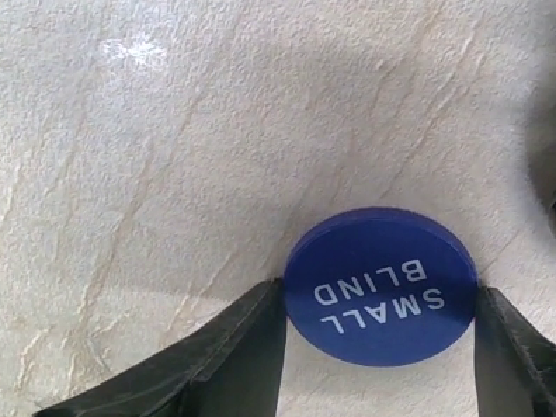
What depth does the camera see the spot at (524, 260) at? About 0.138 meters.
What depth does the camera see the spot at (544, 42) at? About 0.110 meters.
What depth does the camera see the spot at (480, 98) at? About 0.119 meters.
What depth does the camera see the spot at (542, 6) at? About 0.107 meters.
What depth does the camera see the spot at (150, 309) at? About 0.163 meters.
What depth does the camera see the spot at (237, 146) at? About 0.134 meters.
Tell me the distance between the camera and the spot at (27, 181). About 0.147 meters.
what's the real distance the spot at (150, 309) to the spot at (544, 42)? About 0.114 meters.
